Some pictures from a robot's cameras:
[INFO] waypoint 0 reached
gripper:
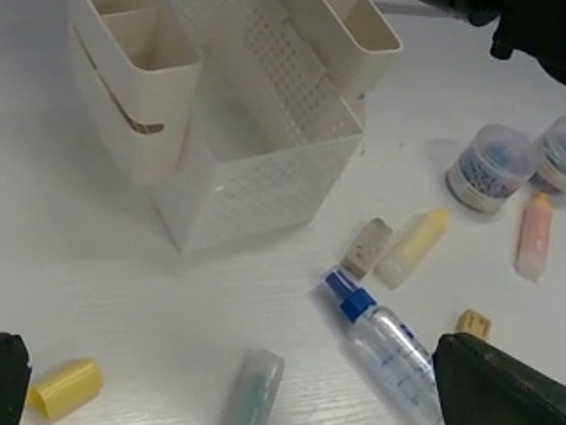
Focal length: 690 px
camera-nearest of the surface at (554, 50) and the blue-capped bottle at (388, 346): the surface at (554, 50)
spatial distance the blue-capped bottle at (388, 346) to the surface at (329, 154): 139mm
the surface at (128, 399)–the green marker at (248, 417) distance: 75mm
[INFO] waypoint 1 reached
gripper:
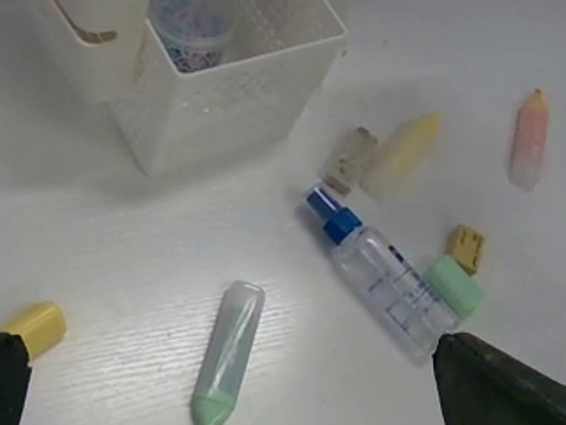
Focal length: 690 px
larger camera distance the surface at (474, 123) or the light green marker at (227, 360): the surface at (474, 123)
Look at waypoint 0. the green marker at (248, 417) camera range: 424mm
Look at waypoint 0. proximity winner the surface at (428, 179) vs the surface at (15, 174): the surface at (15, 174)
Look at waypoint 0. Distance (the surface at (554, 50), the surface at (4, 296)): 339mm
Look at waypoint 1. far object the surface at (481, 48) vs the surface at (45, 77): the surface at (481, 48)
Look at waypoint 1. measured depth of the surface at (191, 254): 430mm
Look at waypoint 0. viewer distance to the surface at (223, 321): 470mm
